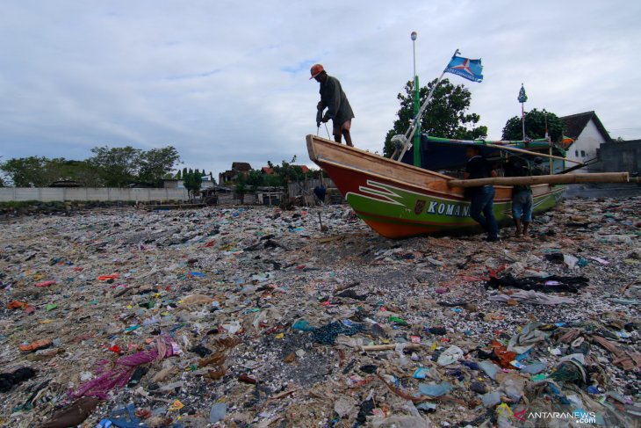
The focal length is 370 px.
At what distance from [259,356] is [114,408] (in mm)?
852

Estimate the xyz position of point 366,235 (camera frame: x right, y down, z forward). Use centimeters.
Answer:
(74, 35, 590)

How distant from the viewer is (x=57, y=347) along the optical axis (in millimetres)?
2961

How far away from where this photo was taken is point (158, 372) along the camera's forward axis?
2.36m

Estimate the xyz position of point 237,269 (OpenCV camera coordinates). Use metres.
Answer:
(-1.13, 0.76, 5.03)

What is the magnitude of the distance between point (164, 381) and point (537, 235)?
5502mm

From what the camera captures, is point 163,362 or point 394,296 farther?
point 394,296

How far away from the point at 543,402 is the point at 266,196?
21.7m

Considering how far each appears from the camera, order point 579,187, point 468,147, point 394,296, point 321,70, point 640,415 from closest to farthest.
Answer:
point 640,415, point 394,296, point 321,70, point 468,147, point 579,187

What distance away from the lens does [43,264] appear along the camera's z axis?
6668mm

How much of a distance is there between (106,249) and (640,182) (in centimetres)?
920

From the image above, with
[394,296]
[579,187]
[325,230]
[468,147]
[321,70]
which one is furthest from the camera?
[579,187]

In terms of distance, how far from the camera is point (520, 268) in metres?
3.60

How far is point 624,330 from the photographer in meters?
2.33

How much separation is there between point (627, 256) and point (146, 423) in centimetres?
456

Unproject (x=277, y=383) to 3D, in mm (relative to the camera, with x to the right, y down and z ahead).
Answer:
(-250, 974, 2115)

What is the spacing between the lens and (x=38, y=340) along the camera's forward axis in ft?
10.5

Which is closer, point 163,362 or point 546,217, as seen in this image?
point 163,362

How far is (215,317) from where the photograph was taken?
324 cm

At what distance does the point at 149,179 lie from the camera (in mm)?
35344

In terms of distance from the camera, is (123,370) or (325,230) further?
(325,230)

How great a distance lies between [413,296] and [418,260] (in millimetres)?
1128

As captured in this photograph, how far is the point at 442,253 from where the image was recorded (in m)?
4.48
